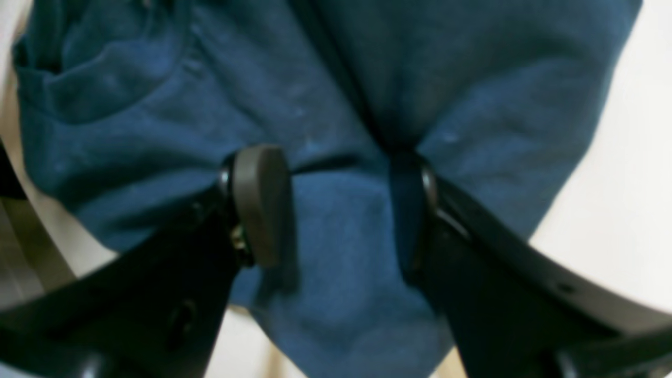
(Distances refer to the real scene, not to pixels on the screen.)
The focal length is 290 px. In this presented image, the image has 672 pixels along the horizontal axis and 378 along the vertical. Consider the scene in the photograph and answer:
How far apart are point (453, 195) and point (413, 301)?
4.6 centimetres

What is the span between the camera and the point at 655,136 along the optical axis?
10.9 centimetres

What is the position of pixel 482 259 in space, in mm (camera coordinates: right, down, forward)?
(34, 16, 67)

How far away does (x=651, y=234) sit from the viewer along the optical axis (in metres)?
0.108

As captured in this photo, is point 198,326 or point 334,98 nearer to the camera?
point 198,326

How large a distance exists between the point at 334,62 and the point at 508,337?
0.095m

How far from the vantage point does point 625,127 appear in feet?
0.366

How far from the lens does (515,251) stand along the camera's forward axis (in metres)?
0.062

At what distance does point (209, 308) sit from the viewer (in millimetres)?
78

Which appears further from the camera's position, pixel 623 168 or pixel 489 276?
pixel 623 168

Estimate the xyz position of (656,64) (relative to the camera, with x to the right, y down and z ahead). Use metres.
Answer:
(0.125, -0.049, 0.110)

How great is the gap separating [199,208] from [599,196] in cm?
14.6

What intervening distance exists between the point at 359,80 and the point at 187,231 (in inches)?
2.88

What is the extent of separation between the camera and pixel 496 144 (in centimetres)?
9.9

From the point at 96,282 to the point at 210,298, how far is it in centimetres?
2.9

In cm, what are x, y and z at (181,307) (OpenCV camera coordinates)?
(-3.7, 2.8, 6.8)

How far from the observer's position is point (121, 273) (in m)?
0.058

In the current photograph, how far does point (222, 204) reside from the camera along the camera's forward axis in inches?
3.32

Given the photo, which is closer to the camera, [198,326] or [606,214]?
[198,326]

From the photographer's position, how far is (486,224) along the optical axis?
72 millimetres
